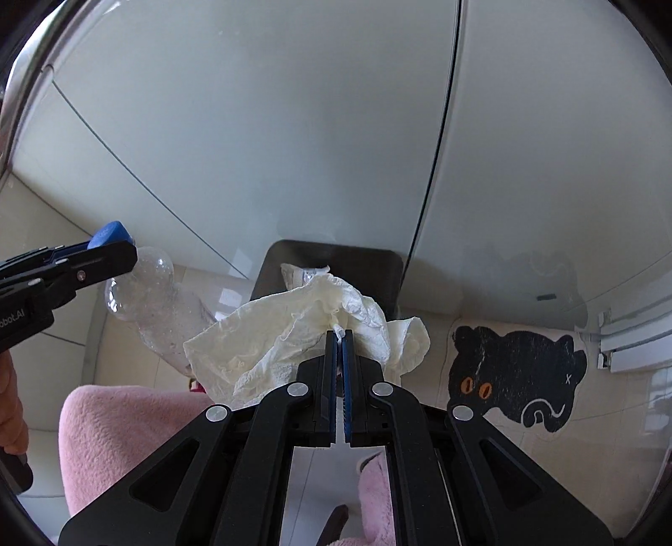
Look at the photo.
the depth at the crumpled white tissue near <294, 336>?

It's about 113 mm away.

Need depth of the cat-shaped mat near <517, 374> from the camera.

I'd estimate 559 mm.

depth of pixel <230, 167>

It's about 239 mm away.

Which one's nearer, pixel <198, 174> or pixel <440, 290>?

Should be pixel <198, 174>.

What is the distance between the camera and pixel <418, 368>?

Depth: 618 mm.

